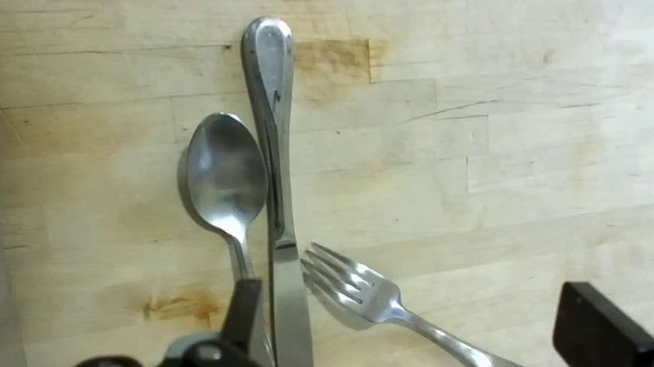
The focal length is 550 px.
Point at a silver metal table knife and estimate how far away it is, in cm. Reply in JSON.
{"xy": [265, 44], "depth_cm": 28.0}
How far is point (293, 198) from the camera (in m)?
0.308
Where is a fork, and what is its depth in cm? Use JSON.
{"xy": [357, 289], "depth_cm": 32.7}
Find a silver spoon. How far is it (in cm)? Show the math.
Pixel: (225, 169)
Edges: (182, 189), (264, 202)
Size in the image = sqrt((264 - 182)^2 + (202 - 189)^2) = 83 px
Physical size: about 4.4 cm
Distance from the camera = focal length * physical size / size in the image = 550 * 4.4 / 83 = 29.2 cm
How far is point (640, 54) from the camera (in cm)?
35.2
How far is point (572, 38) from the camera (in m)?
0.336
